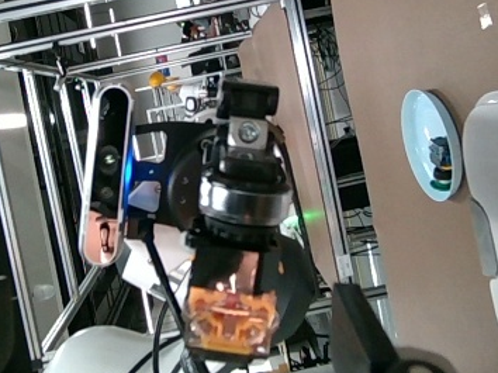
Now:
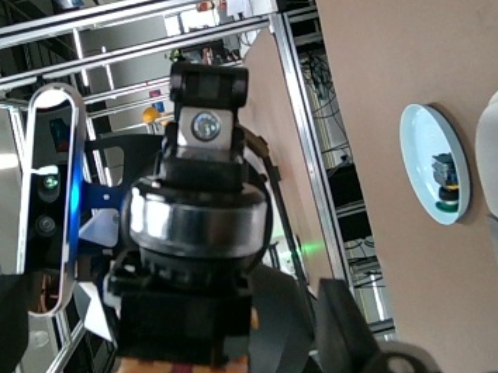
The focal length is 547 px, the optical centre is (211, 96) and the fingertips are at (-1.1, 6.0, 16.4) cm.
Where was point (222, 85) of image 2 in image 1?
[260, 99]
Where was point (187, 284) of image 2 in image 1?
[239, 242]
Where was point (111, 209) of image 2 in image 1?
[154, 181]
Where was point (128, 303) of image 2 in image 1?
[199, 252]
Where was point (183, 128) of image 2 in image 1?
[232, 133]
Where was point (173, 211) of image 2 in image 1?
[230, 194]
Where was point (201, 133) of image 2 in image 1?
[245, 136]
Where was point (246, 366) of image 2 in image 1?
[275, 297]
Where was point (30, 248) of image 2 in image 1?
[92, 211]
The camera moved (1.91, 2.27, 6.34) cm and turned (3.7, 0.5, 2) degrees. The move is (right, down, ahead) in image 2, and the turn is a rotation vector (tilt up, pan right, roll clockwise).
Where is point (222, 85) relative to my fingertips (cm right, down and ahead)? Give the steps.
In image 1: (260, 99)
Lens distortion: small
Without the rotation = (260, 99) rotated by (-3.7, -0.5, -2) degrees = (256, 133)
Disparity in y = 133 - 85 = 48 px
Pixels from centre = 133 - 96 = 37 px
Depth = (focal length * move down - pixels from centre * move ahead) / disparity = (547 * 2.27 - 37 * 6.34) / 48 = (1241.69 - 234.58) / 48 = 1007.11 / 48 = 21.0 cm
Right of the camera = (x - centre x) * depth / focal length = (222 - 211) * 21.0 / 547 = 0.4 cm
Down from the camera = (y - centre y) * depth / focal length = (85 - 96) * 21.0 / 547 = -0.4 cm
From the fingertips = (right, down, depth) - fingertips = (0.4, -0.4, 21.0) - (-1.1, 6.0, 16.4) = (1.5, -6.4, 4.6) cm
Between the fingers? no
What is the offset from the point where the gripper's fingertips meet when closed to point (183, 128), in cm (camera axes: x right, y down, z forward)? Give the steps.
In image 1: (232, 133)
Lens distortion: small
Without the rotation = (232, 133) rotated by (-3.7, -0.5, -2) degrees = (229, 168)
Disparity in x = 229 - 183 = 46 px
Pixels from centre = 229 - 211 = 18 px
Depth = (focal length * move right - pixels from centre * move ahead) / disparity = (547 * 1.91 - 18 * 6.34) / 46 = (1044.77 - 114.12) / 46 = 930.65 / 46 = 20.2 cm
Right of the camera = (x - centre x) * depth / focal length = (183 - 211) * 20.2 / 547 = -1.0 cm
Down from the camera = (y - centre y) * depth / focal length = (128 - 96) * 20.2 / 547 = 1.2 cm
From the fingertips = (right, down, depth) - fingertips = (-1.0, 1.2, 20.2) - (-1.1, 6.0, 16.4) = (0.1, -4.8, 3.8) cm
Between the fingers? no
